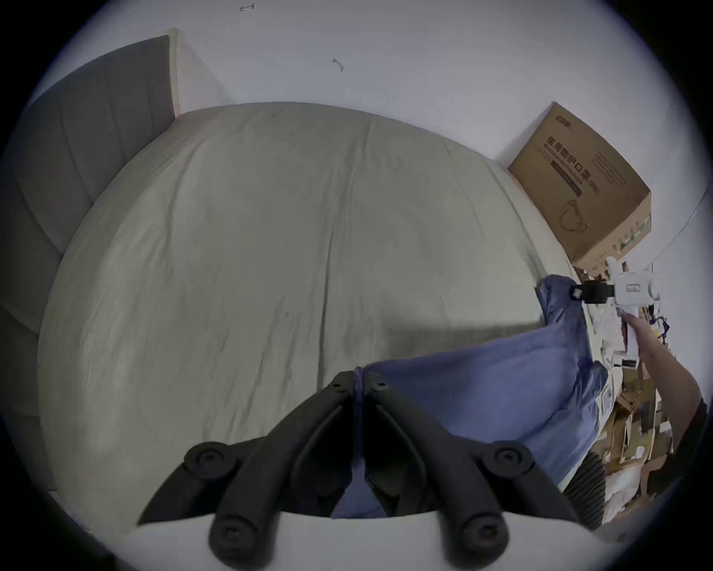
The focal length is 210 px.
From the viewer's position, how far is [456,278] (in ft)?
0.950

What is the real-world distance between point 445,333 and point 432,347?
0.091 ft

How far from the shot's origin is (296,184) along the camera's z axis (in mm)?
304

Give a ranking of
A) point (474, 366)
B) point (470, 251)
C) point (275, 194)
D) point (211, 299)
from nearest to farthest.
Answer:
point (211, 299)
point (474, 366)
point (275, 194)
point (470, 251)

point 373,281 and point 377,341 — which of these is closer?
point 377,341

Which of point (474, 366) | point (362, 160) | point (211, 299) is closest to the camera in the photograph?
point (211, 299)

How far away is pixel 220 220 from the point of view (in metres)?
0.239

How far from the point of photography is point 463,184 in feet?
1.526

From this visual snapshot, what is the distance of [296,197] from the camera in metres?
0.289

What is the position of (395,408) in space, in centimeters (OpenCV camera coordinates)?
(1.5, 4.8, 7.4)

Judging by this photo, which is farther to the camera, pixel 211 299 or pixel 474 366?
pixel 474 366

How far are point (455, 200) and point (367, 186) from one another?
208 mm

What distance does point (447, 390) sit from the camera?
20.3 centimetres

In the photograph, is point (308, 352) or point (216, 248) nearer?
point (308, 352)

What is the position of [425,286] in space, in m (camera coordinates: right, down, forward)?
(0.089, -0.001, 0.268)

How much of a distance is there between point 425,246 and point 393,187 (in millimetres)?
141

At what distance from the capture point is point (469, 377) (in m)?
0.213

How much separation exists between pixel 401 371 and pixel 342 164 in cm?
36.7

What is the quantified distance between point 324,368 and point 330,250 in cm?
13.9

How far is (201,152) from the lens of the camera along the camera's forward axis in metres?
0.306

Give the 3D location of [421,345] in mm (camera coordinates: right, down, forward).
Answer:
(74, 67, 227)

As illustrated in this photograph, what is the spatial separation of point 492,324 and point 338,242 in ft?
0.822

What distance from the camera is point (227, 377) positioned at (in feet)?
0.532
